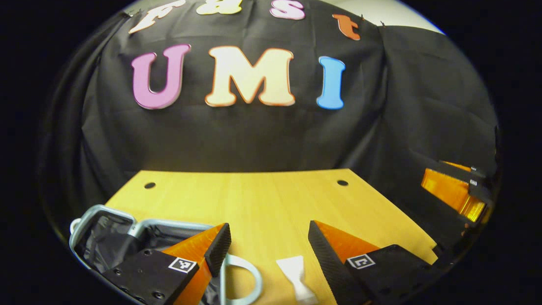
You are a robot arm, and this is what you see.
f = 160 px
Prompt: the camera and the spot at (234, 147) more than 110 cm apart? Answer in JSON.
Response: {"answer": false}

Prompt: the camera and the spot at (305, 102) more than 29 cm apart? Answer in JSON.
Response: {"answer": true}

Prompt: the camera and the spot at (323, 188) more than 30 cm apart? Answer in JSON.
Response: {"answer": true}

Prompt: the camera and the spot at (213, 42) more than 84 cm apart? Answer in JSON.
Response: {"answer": false}

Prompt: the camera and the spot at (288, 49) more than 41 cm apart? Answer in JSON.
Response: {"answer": true}

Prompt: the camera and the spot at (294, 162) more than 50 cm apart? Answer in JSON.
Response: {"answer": true}

